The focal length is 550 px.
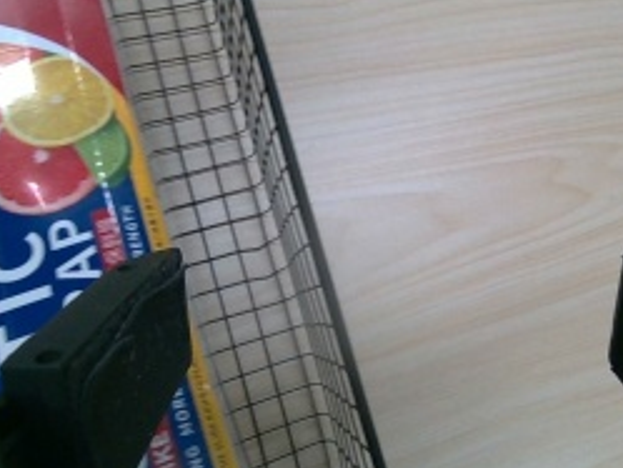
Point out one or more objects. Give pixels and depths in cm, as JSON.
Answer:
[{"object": "cling wrap box", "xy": [43, 193], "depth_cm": 13.9}]

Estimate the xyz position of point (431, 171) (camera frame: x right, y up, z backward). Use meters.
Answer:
(0.059, 0.031, -0.264)

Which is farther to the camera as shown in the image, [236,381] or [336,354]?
[236,381]

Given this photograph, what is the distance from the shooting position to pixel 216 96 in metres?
0.251

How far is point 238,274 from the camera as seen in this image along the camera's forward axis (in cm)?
24.0

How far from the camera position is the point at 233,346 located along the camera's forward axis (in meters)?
0.235

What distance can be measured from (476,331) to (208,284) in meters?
0.127

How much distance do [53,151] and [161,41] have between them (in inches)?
4.97

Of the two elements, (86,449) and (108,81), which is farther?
(108,81)

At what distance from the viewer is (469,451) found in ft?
0.807

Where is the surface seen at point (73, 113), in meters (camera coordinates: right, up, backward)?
(-0.061, 0.031, -0.146)

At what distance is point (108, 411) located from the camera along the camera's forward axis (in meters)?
0.071

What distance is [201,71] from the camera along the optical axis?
0.823 feet

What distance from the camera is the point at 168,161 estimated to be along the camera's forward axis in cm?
24.3

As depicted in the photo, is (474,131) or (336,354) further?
(474,131)

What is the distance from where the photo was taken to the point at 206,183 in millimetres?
244

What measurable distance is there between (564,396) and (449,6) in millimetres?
207

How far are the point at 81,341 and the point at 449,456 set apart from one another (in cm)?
21.7
